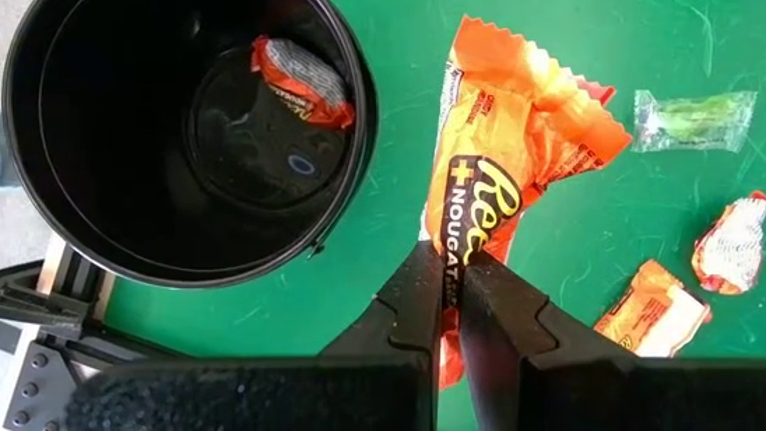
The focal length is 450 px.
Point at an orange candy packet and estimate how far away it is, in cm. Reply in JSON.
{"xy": [657, 316], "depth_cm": 28.2}
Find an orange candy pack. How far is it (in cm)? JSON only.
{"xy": [530, 132], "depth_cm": 10.4}
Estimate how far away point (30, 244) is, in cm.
114.9
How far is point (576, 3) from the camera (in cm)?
28.8
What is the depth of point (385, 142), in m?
0.297
